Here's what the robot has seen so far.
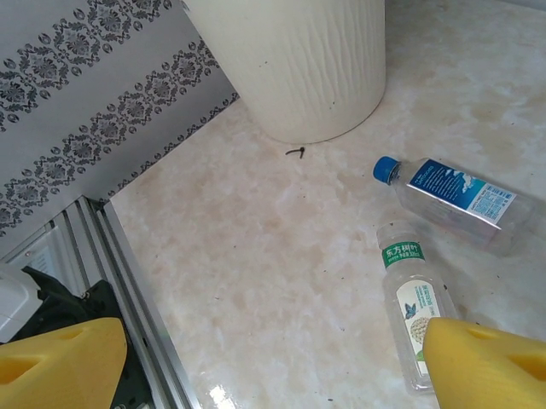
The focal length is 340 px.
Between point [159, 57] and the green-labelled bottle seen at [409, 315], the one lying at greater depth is point [159, 57].
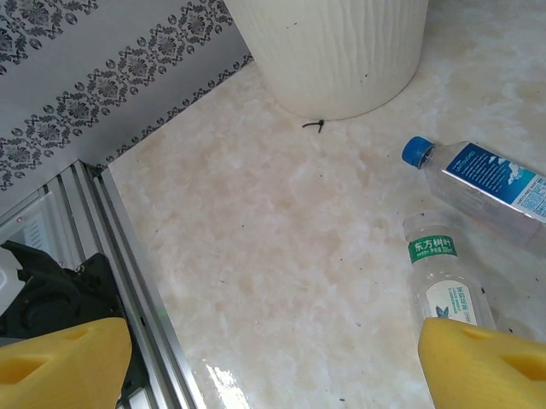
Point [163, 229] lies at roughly forty-six centimetres from the camera.
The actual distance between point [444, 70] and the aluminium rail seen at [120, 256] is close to fifty-one centimetres.
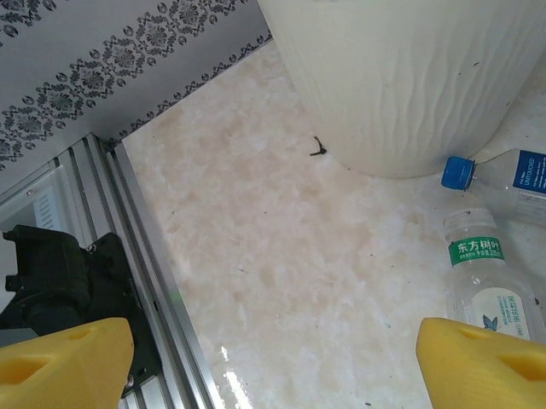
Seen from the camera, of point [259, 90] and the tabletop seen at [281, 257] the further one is point [259, 90].
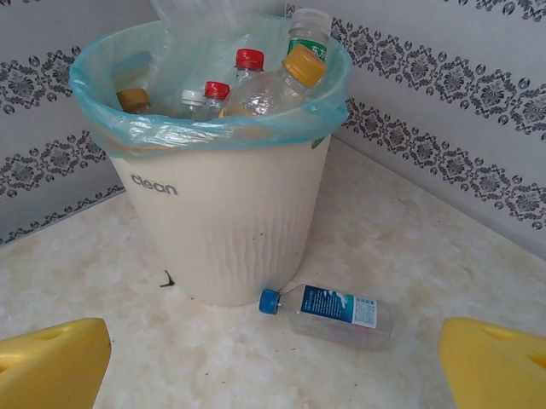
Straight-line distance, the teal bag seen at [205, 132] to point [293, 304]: twenty-six centimetres.
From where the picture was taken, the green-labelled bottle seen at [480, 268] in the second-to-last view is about twenty-six centimetres away.
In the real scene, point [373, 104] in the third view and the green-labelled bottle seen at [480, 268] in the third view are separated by fifteen centimetres, point to point.
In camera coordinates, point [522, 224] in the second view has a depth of twenty-nine centimetres.
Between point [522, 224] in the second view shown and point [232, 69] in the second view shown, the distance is fifty-four centimetres.
